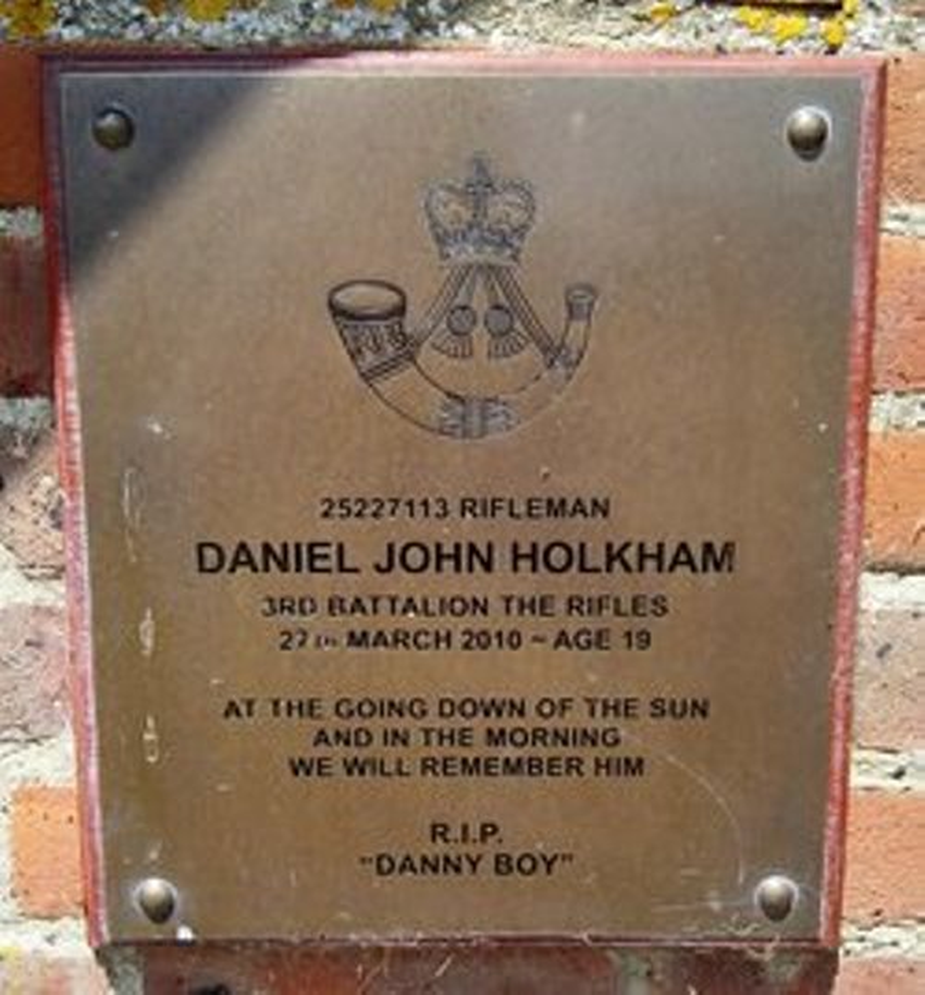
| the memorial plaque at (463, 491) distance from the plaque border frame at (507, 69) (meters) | 0.174 |
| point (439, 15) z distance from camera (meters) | 1.040 |
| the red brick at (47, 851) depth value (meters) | 1.116 |
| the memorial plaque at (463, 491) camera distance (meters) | 1.059 |
